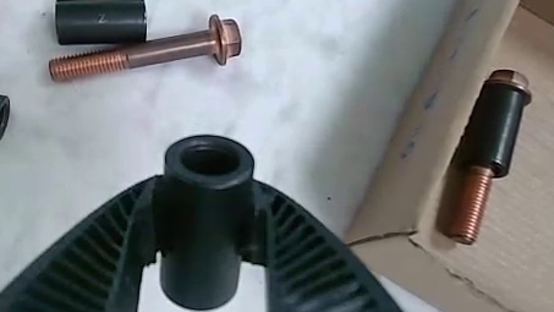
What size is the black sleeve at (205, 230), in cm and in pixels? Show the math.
Actual span ≈ 4.2 cm
Edges: (205, 135), (205, 310)
Span in the image = 310 − 135 = 175 px
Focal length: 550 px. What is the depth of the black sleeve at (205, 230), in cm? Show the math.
Distance from the camera = focal length × actual span ÷ span in the image = 550 × 4.2 ÷ 175 = 13.2 cm
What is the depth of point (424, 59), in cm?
23.8
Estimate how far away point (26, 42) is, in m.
0.209
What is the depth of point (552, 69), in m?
0.244
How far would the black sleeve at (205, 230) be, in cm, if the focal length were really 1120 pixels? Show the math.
Distance from the camera = focal length × actual span ÷ span in the image = 1120 × 4.2 ÷ 175 = 26.9 cm
